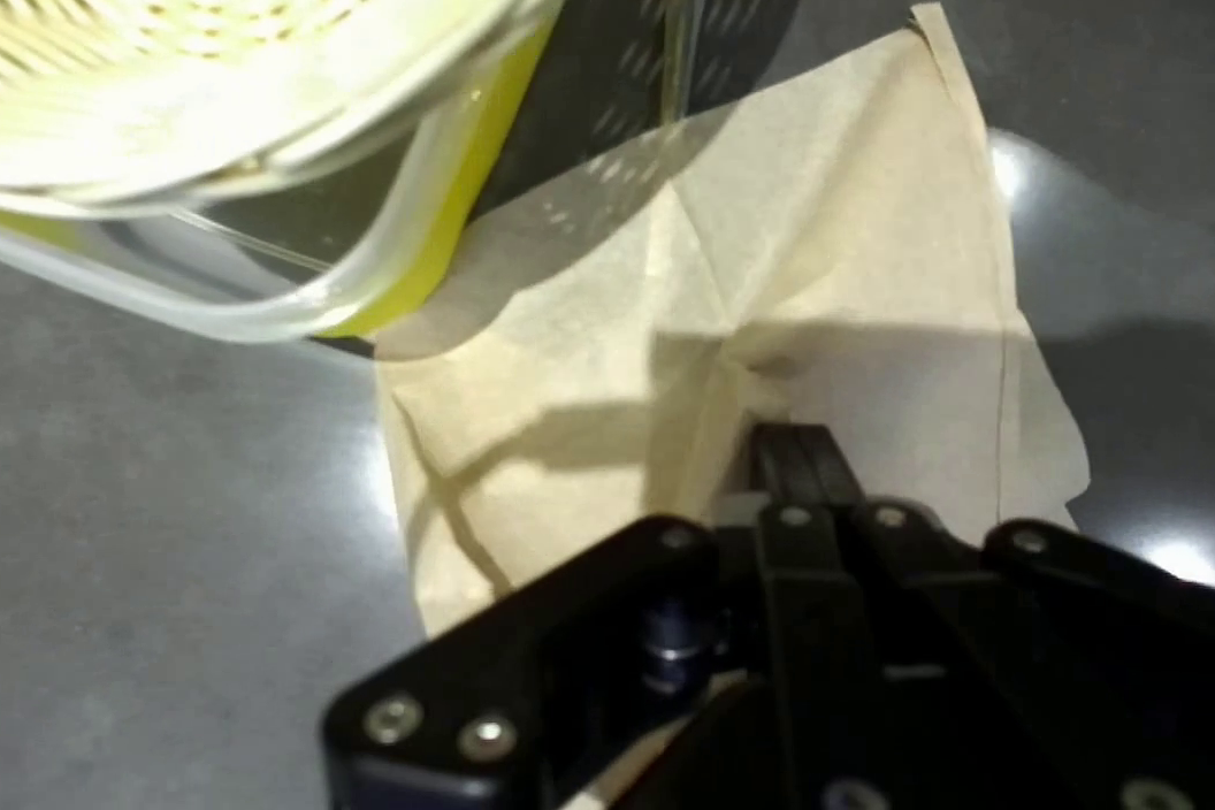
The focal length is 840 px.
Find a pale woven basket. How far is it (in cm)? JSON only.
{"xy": [116, 86], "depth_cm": 13.9}
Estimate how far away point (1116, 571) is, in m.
0.114
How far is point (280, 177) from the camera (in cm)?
11.1
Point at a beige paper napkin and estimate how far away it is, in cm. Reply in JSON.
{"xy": [750, 273], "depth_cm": 20.9}
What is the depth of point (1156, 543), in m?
0.216
